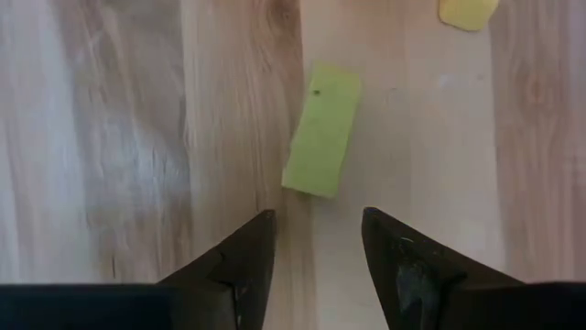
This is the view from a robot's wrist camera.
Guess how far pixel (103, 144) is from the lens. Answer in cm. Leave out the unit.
10.0

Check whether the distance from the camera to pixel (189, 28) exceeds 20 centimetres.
nope

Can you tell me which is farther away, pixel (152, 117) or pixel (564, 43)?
pixel (564, 43)

